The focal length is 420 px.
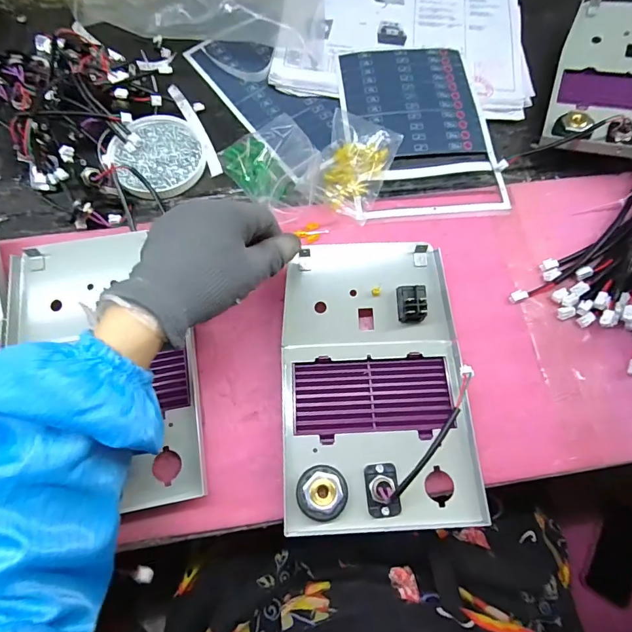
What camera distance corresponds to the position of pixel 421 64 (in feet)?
1.629

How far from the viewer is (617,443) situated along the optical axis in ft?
1.183

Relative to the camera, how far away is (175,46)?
0.513 metres

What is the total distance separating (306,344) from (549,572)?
0.397 m

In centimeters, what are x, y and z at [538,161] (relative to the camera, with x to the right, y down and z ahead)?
(24.7, -17.2, 46.0)

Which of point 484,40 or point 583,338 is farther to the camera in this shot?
point 484,40

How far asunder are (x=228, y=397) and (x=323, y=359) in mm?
90

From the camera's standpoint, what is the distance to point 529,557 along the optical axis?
18.77 inches

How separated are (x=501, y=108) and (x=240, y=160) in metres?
0.307

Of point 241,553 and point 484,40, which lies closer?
point 241,553

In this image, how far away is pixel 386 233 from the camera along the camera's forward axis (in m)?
0.419

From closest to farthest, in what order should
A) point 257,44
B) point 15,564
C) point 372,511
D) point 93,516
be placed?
point 15,564 < point 93,516 < point 372,511 < point 257,44

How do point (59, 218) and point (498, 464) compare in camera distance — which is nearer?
point (498, 464)

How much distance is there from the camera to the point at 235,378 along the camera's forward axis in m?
0.374

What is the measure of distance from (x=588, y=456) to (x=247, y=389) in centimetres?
29.7

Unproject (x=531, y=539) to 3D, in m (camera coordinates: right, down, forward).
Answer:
(0.251, 0.260, 0.489)

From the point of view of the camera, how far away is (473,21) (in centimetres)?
53.5

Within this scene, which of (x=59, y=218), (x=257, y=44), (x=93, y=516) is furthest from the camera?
(x=257, y=44)

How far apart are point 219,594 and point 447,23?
2.364ft

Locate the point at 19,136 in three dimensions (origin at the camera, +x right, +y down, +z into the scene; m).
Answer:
(-0.294, -0.179, 0.415)

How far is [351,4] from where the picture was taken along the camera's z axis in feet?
1.769

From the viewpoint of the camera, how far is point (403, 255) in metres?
0.378

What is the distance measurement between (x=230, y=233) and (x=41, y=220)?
269mm
